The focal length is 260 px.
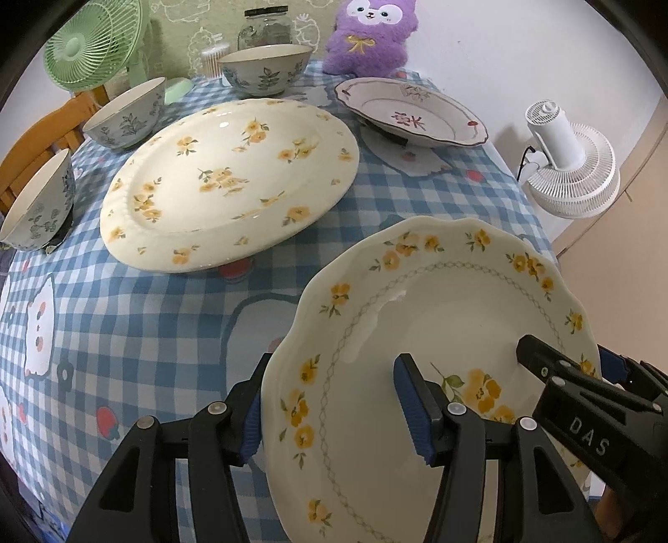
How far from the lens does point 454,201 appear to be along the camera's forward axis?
193 mm

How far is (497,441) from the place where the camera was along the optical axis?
0.202 feet

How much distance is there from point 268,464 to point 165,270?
103mm

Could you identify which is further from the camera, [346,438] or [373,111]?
[373,111]

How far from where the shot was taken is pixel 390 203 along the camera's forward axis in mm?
183

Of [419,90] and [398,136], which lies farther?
[419,90]

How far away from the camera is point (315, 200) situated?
0.136 metres

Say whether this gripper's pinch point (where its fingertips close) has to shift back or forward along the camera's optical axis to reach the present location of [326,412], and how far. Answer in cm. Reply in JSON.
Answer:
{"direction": "back", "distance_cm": 2.5}

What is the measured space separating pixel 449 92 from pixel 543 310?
22.04 inches

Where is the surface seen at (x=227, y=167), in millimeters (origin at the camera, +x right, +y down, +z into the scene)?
(-92, -105, 184)

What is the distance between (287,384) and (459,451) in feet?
0.218

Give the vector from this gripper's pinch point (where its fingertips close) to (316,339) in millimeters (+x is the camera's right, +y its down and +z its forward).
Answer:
(-9, -14, -23)

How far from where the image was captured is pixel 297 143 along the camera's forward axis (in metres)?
0.188

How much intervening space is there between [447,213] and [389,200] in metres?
0.048

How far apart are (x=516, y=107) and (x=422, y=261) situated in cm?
67.8

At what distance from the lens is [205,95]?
0.912ft

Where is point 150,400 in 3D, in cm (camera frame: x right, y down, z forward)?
(-10.9, 6.4, 11.0)

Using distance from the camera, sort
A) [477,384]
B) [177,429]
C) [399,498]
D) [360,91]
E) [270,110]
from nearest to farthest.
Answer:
[177,429], [399,498], [477,384], [270,110], [360,91]

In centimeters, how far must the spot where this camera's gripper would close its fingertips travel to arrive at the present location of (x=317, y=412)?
3.4

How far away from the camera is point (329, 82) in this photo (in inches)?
11.47

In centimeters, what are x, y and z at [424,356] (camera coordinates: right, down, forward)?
(4.7, 3.4, 12.9)

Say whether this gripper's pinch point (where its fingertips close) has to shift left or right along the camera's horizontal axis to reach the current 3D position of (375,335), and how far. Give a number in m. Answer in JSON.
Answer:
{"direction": "right", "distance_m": 0.020}

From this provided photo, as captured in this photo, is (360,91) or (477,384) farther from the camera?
(360,91)

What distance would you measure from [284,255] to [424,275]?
86mm

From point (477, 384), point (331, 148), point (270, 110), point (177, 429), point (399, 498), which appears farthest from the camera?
point (270, 110)

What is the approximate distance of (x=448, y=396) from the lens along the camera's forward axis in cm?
12.1

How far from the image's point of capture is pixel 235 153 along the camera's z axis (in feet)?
0.630
